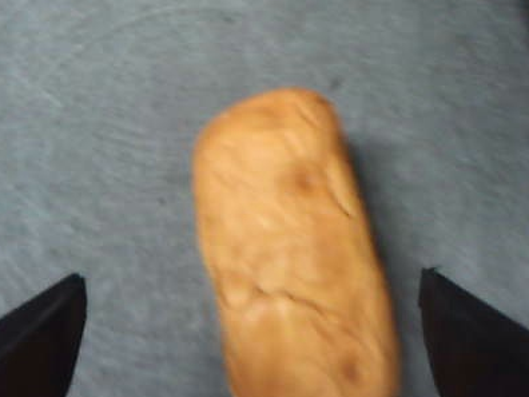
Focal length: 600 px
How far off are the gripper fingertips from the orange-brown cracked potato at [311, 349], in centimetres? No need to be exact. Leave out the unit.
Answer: 3
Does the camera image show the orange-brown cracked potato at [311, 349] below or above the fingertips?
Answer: below
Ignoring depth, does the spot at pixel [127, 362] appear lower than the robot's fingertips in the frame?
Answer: yes
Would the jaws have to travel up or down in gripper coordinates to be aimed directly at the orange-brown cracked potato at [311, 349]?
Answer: down
